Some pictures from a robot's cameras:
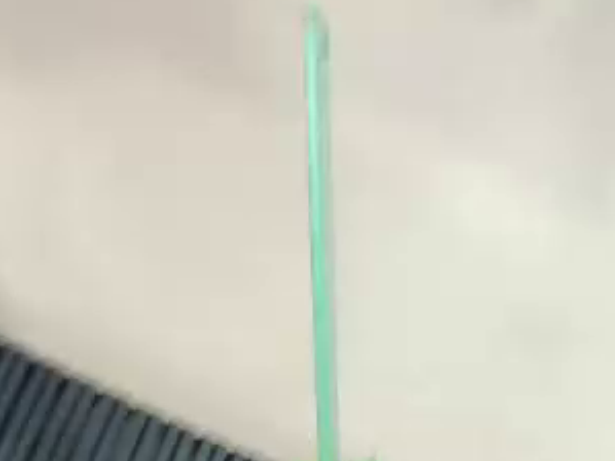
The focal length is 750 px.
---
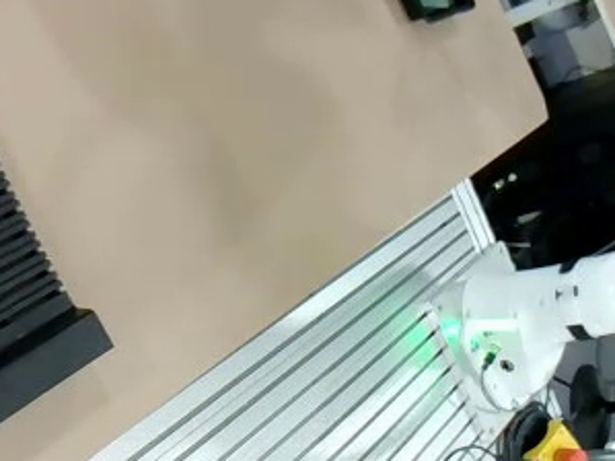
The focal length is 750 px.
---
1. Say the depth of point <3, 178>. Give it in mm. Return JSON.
{"result_mm": 490}
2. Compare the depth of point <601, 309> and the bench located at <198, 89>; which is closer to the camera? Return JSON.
{"result": "bench located at <198, 89>"}
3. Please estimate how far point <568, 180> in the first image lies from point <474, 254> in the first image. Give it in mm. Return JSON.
{"result_mm": 100}
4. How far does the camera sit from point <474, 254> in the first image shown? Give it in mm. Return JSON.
{"result_mm": 425}
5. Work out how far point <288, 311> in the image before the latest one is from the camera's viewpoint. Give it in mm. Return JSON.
{"result_mm": 376}
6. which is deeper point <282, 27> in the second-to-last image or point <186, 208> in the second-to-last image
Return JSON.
{"result": "point <282, 27> in the second-to-last image"}
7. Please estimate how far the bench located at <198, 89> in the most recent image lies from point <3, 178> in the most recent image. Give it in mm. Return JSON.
{"result_mm": 223}
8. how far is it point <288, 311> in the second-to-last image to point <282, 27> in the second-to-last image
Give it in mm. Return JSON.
{"result_mm": 176}
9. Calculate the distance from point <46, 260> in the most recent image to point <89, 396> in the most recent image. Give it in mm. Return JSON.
{"result_mm": 104}
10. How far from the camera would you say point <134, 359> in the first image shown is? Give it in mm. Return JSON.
{"result_mm": 343}
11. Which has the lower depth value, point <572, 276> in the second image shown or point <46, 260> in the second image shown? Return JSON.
{"result": "point <46, 260> in the second image shown"}
